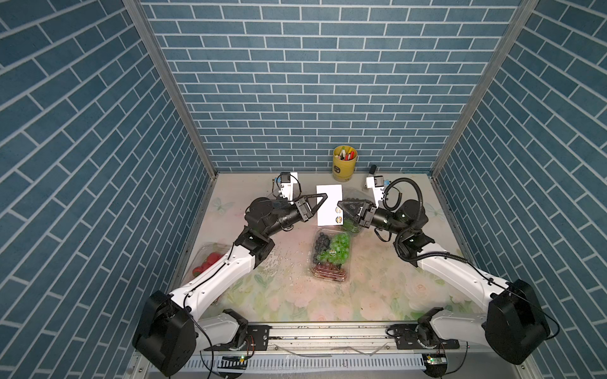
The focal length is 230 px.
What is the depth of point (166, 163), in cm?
88.3
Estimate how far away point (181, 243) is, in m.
0.997
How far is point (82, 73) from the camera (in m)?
0.561
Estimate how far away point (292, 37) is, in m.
0.788
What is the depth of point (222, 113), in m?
1.007
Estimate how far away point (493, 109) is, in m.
0.877
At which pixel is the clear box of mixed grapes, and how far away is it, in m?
(331, 249), 0.872 m
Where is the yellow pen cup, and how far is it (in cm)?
(344, 160), 109.4 cm
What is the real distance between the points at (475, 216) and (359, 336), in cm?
67.1
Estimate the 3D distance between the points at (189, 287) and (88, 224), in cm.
35.8
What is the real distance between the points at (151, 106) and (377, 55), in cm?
81.7
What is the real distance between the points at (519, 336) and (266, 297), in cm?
69.5
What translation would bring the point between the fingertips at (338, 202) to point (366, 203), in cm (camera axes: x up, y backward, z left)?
-0.2, 3.1, -7.4
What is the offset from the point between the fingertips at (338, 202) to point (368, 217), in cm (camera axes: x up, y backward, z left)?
-3.8, 5.7, -7.3
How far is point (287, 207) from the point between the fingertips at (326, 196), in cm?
12.1
